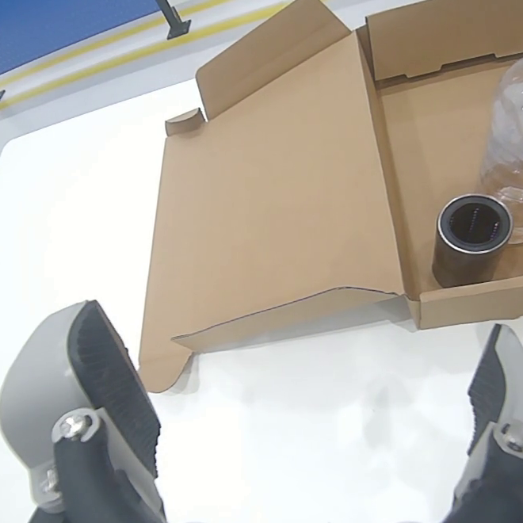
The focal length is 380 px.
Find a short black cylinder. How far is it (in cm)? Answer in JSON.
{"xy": [475, 224], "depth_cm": 28.4}
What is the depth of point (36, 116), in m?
2.32
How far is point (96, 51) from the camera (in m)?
2.34
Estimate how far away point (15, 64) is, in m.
2.43
